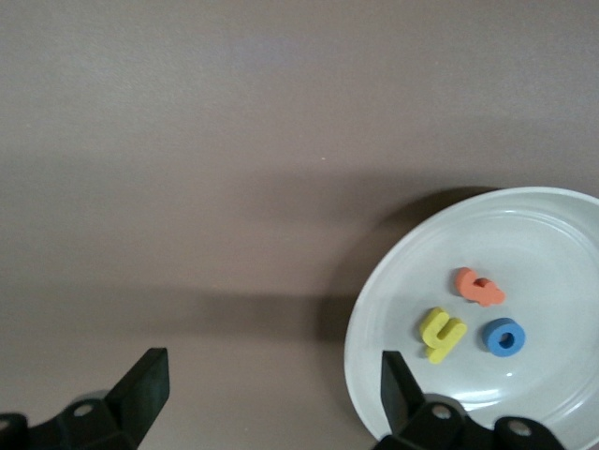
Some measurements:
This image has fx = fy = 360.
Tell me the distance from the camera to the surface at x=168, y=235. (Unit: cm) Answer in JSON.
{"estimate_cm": 22.2}
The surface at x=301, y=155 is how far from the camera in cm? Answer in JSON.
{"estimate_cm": 21.1}
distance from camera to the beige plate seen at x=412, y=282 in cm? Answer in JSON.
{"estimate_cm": 22.5}
